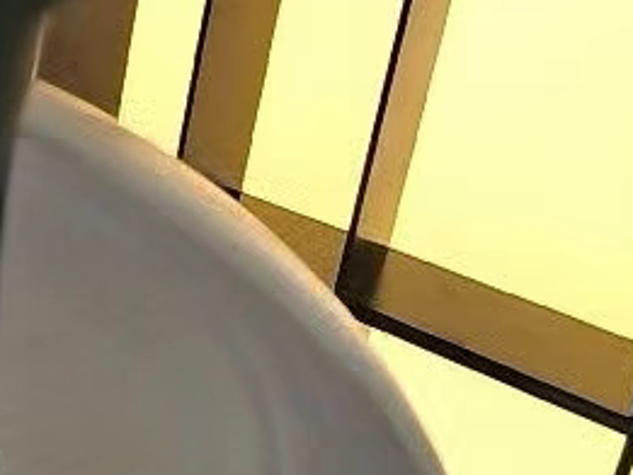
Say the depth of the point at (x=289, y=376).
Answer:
152mm
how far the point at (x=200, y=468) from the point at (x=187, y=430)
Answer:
12mm
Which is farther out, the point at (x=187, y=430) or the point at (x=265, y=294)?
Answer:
the point at (x=187, y=430)
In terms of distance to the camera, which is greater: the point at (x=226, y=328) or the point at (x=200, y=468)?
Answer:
the point at (x=200, y=468)
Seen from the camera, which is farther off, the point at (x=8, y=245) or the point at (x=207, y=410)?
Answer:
the point at (x=207, y=410)
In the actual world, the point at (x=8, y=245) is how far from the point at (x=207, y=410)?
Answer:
55mm
